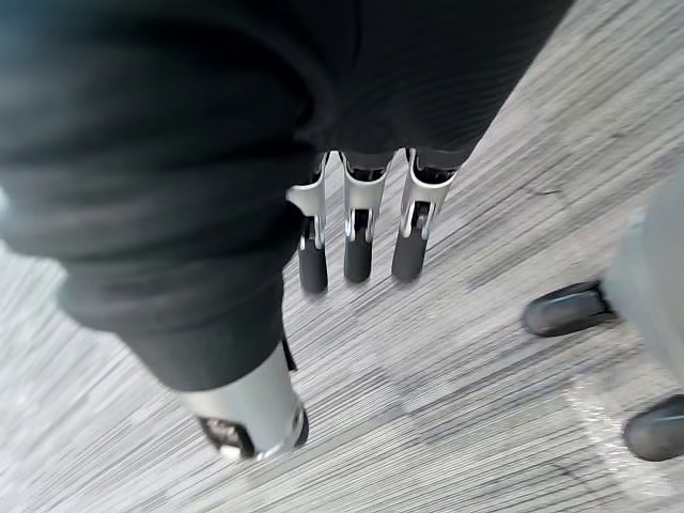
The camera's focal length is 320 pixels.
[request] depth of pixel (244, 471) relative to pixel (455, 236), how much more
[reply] About 25.1 centimetres.
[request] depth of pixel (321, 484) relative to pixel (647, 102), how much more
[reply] About 26.7 centimetres.
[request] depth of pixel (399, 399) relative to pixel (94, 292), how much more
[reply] About 62.0 centimetres.
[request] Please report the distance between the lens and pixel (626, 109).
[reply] Estimated at 50.3 centimetres.
